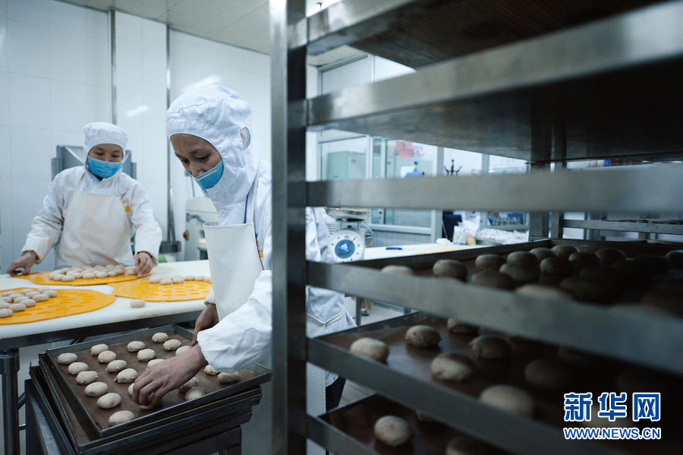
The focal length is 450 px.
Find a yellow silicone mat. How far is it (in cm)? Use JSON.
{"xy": [81, 281], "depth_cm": 175.7}
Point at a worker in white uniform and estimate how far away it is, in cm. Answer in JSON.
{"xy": [239, 252], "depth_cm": 121.8}
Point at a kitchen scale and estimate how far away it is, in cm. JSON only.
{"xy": [347, 233], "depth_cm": 273.2}
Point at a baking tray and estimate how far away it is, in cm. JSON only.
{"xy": [127, 404], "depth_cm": 99.3}
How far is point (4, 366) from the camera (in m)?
1.176
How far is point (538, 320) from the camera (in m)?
0.471
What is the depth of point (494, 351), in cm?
69.0
